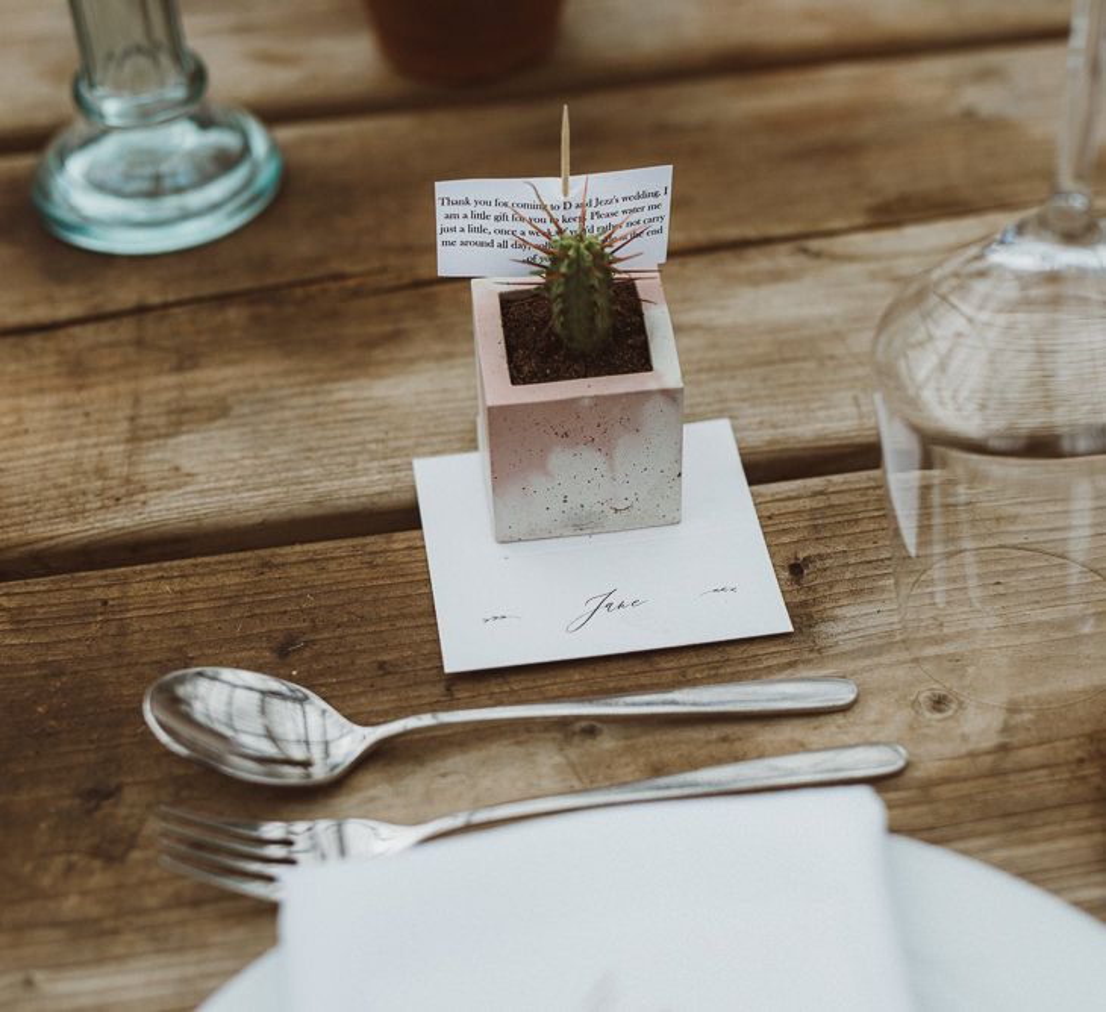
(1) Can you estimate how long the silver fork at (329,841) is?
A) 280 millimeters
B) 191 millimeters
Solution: B)
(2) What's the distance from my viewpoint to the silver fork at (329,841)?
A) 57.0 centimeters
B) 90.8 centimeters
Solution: A)
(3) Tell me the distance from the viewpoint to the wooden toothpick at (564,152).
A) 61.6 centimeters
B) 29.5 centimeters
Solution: A)
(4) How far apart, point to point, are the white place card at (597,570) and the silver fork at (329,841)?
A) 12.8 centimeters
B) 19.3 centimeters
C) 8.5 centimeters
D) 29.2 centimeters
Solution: A)
